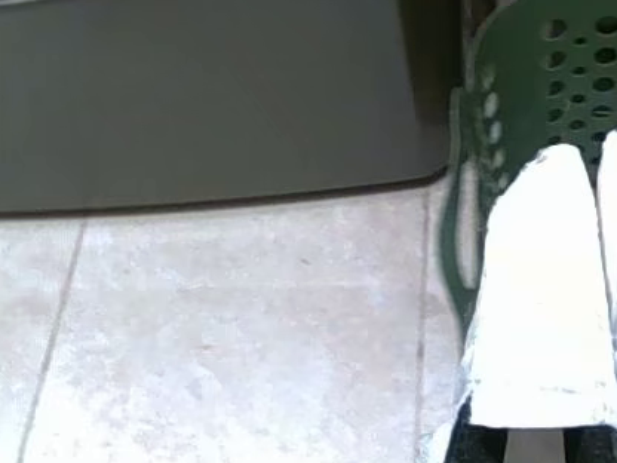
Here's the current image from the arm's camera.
### Along the viewing direction, how far away is the spot at pixel column 260, row 454?
Around 0.839 meters

### From where this photo was taken, how far away is the spot at pixel column 150, row 67?
Around 0.813 meters

### From where this photo was taken, how far away is the spot at pixel column 375, row 352?
Around 0.869 meters

### Can you tell how far the spot at pixel column 215, row 355 is from the camera?
Around 0.899 meters

### Can you tell how far the spot at pixel column 377, row 235 is from the camera?
Around 0.934 meters

### Find the depth of the spot at pixel column 429, row 434.
Around 0.819 meters

